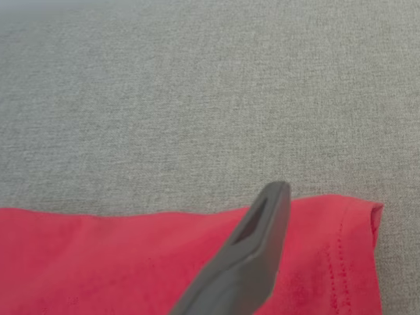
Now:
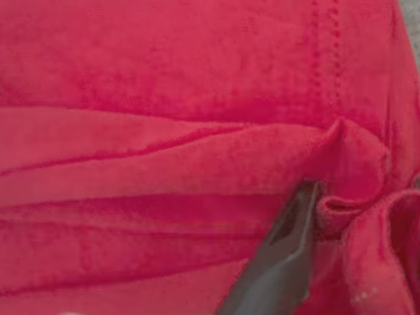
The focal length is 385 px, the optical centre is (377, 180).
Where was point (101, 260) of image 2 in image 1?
out of view
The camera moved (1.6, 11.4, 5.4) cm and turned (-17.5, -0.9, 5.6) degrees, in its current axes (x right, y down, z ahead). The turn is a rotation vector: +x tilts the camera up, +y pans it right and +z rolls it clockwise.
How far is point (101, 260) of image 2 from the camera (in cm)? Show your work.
In image 1: out of view, so can't triangulate
Estimated depth ≈ 10.0 cm
